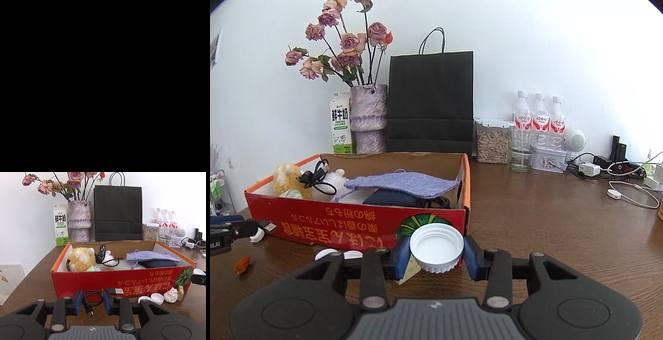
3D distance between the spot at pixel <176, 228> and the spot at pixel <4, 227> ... 124 cm
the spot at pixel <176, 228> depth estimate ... 70 cm
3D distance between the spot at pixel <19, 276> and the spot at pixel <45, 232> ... 46 cm
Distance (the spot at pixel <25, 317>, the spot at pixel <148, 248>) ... 46 cm
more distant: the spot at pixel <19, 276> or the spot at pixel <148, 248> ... the spot at pixel <19, 276>
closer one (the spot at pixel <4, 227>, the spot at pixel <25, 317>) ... the spot at pixel <25, 317>
